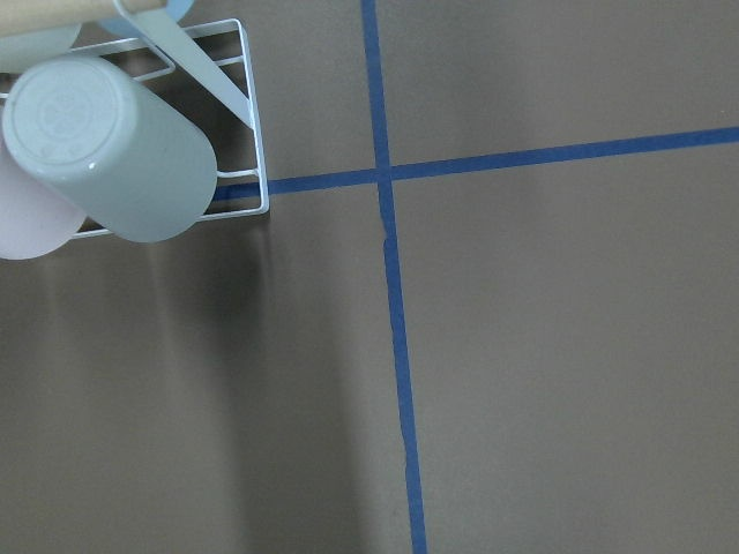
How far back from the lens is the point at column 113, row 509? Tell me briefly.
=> The point at column 113, row 509 is at a depth of 38.0 cm.
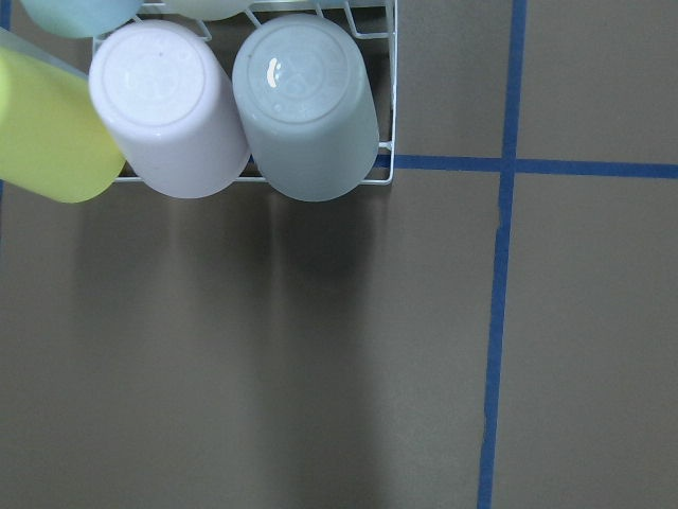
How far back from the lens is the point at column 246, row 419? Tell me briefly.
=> The point at column 246, row 419 is at a depth of 37.5 cm.
